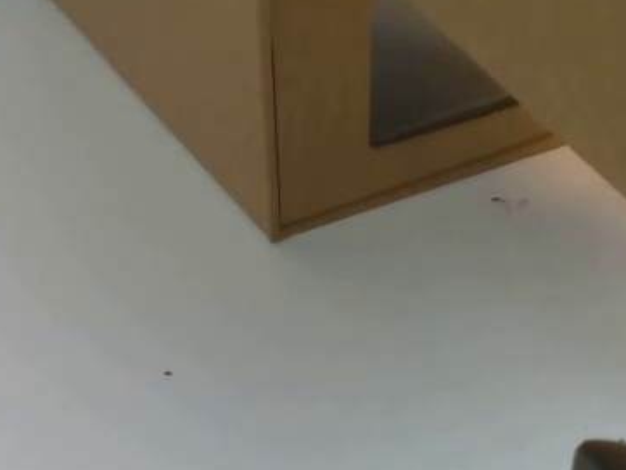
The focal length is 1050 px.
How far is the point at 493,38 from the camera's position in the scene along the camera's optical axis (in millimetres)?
293

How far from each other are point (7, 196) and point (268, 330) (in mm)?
154

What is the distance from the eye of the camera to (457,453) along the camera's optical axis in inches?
13.72

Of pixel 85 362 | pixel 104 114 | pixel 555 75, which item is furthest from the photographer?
pixel 104 114

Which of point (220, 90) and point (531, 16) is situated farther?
point (220, 90)

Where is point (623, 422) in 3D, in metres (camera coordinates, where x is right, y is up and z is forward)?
(0.105, -0.064, 0.360)

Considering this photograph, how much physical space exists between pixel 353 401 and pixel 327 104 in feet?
0.41

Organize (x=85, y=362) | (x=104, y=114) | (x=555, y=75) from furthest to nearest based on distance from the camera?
(x=104, y=114) → (x=85, y=362) → (x=555, y=75)

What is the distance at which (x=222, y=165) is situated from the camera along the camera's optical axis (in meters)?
0.47

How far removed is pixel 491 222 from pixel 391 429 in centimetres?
13.2

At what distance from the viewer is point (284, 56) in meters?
0.40

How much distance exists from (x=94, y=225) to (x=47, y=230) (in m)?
0.02

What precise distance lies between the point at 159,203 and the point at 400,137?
110mm

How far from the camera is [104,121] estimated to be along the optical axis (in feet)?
1.73

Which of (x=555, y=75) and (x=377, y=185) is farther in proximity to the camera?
(x=377, y=185)

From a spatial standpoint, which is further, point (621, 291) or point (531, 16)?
point (621, 291)

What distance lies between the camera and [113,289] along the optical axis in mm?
418

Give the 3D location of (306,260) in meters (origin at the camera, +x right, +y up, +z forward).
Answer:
(-0.002, -0.010, 0.435)

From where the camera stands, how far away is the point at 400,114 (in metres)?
0.46

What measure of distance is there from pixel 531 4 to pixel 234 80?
0.569ft

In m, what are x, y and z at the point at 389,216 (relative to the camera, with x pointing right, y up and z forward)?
(0.033, 0.008, 0.460)

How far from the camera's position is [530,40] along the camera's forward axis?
280mm

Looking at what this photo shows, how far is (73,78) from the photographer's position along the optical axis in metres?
0.57
